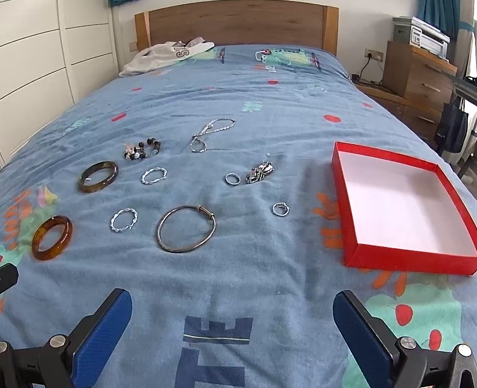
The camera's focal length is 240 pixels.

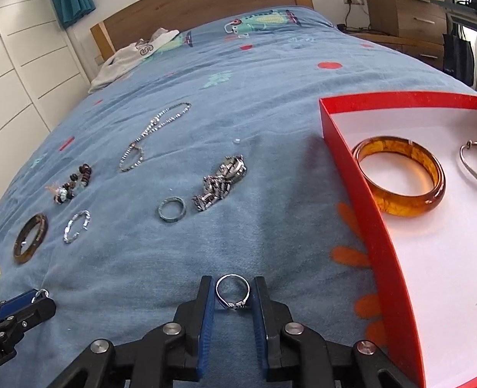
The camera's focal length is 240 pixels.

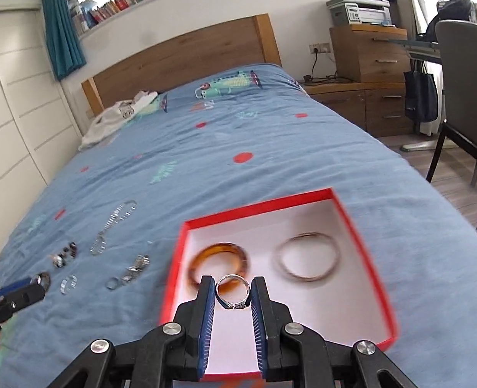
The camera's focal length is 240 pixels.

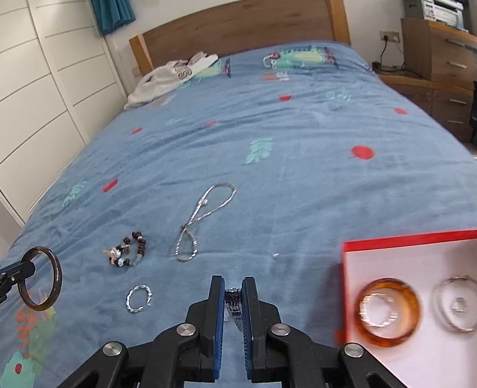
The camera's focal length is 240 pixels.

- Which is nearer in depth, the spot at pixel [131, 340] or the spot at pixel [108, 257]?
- the spot at pixel [131, 340]
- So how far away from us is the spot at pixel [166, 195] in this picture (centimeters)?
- about 41 centimetres
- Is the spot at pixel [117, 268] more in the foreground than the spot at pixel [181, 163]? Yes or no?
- yes
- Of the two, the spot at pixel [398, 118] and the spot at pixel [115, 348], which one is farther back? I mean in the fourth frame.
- the spot at pixel [398, 118]
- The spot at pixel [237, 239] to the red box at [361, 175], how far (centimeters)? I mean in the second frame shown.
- about 8 centimetres
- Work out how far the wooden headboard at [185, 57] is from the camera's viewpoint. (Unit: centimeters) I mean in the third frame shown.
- about 154 centimetres
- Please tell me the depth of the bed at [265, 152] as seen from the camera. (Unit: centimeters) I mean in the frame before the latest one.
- about 52 centimetres
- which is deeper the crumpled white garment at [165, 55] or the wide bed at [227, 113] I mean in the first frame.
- the crumpled white garment
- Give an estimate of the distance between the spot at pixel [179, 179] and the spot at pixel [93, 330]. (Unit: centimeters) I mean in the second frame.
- about 13 centimetres
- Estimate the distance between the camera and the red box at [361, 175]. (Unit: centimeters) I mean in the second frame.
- about 11 centimetres
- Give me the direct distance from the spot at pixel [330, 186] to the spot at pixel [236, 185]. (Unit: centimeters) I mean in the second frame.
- about 7 centimetres
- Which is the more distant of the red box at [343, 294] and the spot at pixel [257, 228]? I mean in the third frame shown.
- the spot at pixel [257, 228]
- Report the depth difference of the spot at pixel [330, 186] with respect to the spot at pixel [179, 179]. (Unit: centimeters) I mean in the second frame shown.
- about -5 centimetres
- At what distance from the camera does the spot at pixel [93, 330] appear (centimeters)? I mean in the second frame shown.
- about 12 centimetres
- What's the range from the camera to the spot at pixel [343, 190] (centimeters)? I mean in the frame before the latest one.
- about 33 centimetres
